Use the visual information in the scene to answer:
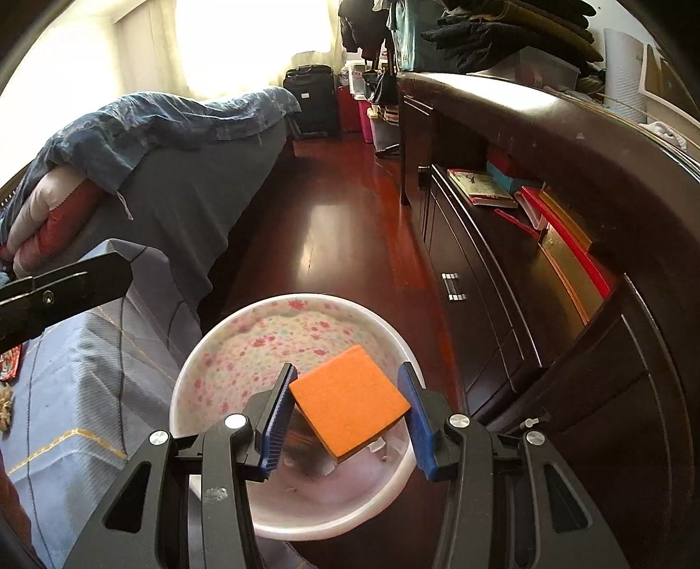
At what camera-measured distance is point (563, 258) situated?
0.329m

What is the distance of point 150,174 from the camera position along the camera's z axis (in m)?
0.438

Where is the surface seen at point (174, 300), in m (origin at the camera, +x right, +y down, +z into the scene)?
(-0.360, -0.002, 0.481)

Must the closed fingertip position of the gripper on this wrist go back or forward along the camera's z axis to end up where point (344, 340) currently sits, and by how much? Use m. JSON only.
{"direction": "forward", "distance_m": 0.161}

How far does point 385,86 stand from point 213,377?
1504 mm

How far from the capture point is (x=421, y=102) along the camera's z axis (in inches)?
23.36

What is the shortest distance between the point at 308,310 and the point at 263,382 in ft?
0.417

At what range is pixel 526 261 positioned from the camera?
0.368 metres

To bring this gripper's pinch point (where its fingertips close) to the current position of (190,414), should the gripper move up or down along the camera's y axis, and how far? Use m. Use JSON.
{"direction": "down", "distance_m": 0.069}

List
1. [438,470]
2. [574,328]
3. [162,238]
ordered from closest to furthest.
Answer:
[438,470]
[574,328]
[162,238]

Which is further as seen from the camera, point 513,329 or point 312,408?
point 513,329

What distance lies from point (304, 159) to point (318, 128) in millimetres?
614

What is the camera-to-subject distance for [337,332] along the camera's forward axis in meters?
0.285

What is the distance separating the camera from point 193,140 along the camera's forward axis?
21.97 inches

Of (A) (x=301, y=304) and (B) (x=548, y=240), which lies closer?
(A) (x=301, y=304)

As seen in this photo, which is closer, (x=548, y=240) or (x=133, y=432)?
(x=133, y=432)

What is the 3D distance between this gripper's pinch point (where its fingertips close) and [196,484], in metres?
0.157

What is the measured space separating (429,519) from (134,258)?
2.476 feet

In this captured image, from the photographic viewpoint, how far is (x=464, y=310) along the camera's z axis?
1.705 feet

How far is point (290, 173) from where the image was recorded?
1602mm

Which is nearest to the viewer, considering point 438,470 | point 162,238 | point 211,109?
point 438,470

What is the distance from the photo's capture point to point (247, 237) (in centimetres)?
112.4

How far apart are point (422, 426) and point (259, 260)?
102.2cm

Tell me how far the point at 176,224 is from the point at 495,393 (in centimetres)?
77.9

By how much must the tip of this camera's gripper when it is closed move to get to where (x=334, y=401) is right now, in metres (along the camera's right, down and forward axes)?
(-0.006, 0.001, -0.034)

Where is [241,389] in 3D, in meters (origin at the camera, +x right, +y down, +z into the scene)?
(-0.124, 0.104, 0.289)

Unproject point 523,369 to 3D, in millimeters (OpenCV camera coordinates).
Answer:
(227, 87, 281)
